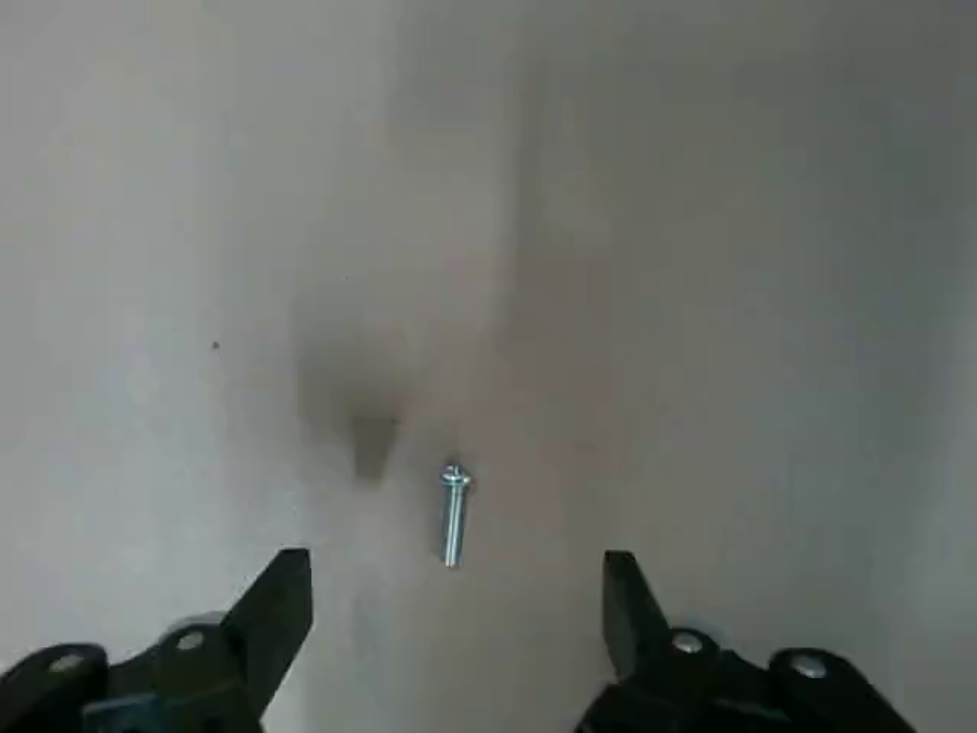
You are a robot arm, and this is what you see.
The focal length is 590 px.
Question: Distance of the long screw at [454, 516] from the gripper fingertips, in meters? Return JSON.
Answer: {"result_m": 0.030}

